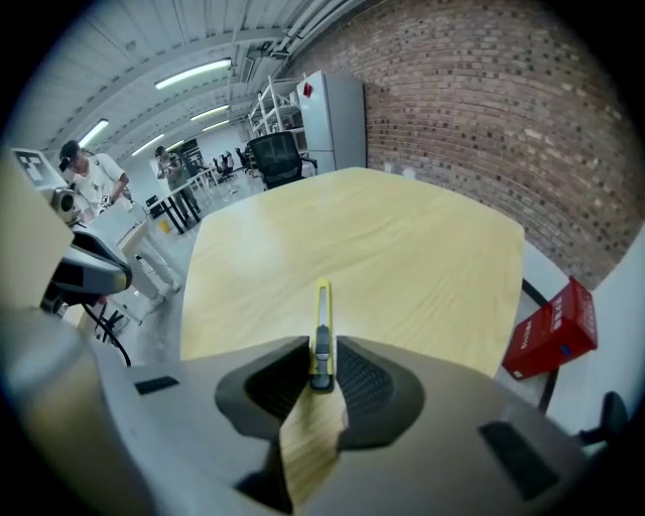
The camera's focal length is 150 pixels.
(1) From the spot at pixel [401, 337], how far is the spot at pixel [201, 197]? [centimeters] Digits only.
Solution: 565
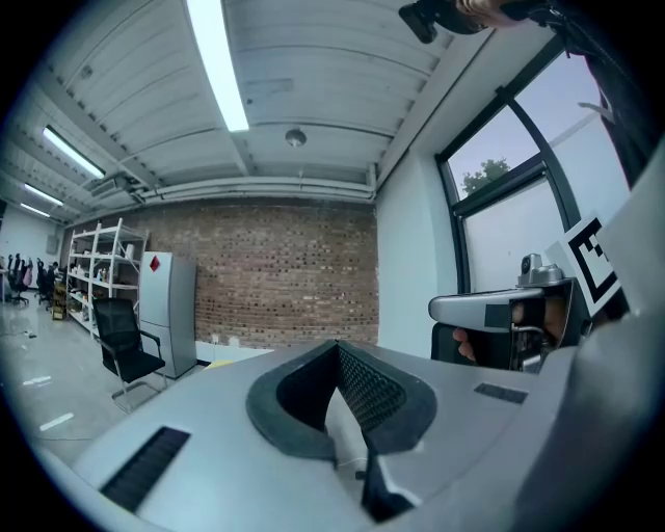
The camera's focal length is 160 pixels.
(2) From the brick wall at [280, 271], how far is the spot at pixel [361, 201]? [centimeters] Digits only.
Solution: 152
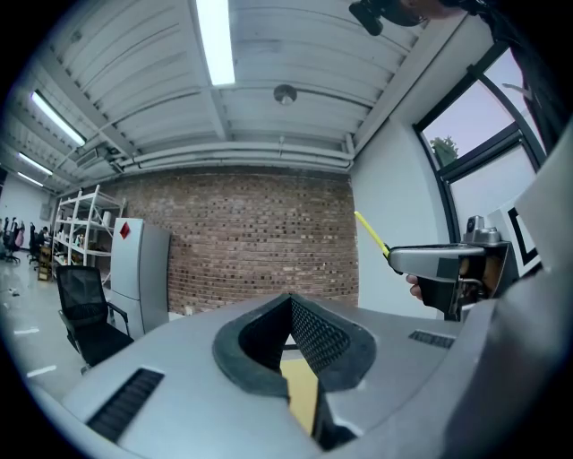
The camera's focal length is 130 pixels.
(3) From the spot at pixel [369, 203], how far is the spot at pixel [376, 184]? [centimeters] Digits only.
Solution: 25
